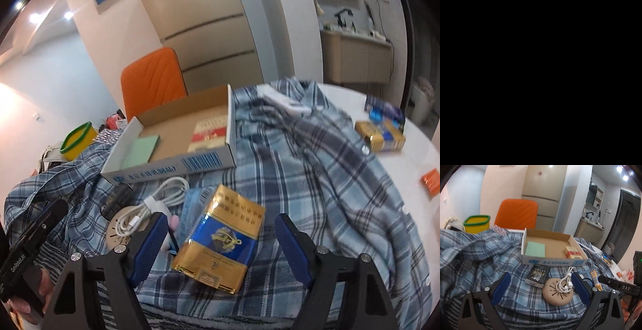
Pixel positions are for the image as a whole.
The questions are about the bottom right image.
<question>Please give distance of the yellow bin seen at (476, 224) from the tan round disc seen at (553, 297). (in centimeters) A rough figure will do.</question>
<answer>37 cm</answer>
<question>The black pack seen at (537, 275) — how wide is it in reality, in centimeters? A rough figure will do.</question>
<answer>5 cm</answer>
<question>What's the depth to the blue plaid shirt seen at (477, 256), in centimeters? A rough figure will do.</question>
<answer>14 cm</answer>
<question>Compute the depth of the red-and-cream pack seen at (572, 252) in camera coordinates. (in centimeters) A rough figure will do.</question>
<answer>30 cm</answer>
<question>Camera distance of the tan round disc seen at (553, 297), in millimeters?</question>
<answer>149 mm</answer>
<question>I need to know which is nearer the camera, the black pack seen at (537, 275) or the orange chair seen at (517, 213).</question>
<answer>the black pack</answer>
